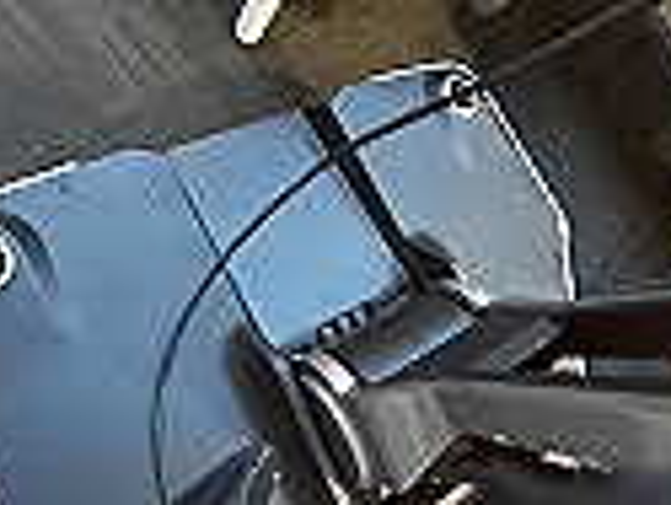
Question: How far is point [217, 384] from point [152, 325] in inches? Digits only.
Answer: 2.8

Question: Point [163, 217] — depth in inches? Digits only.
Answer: 16.4

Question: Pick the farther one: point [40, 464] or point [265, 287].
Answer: point [265, 287]

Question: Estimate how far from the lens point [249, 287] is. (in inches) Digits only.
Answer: 16.4

